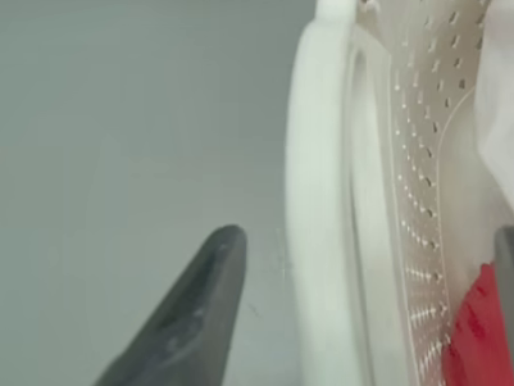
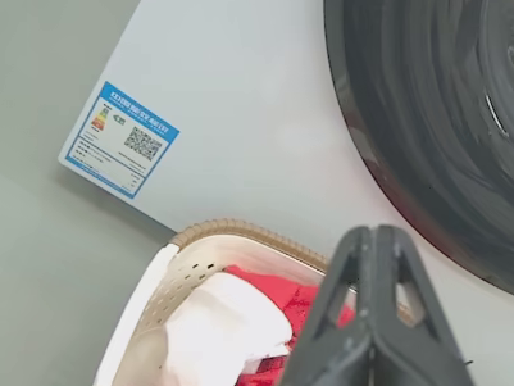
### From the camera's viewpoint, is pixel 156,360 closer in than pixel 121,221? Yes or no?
yes

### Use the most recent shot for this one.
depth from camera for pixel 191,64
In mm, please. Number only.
521

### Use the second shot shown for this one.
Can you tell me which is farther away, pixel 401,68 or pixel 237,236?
pixel 237,236

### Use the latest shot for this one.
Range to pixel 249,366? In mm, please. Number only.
485

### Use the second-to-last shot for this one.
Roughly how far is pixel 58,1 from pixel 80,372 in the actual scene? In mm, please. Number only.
192

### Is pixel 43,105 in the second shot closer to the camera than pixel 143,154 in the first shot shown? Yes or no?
no

